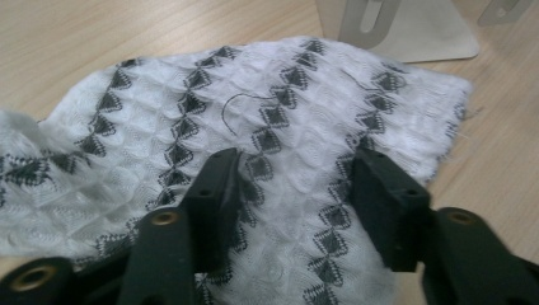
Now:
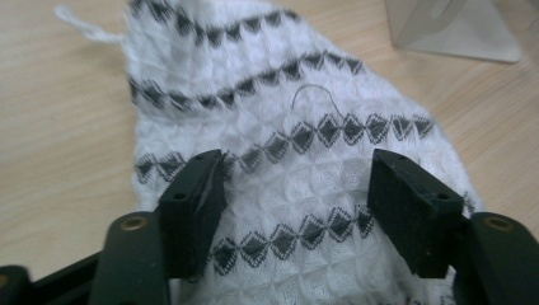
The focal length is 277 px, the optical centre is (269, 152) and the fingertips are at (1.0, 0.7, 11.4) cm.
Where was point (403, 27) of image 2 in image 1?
[338, 36]
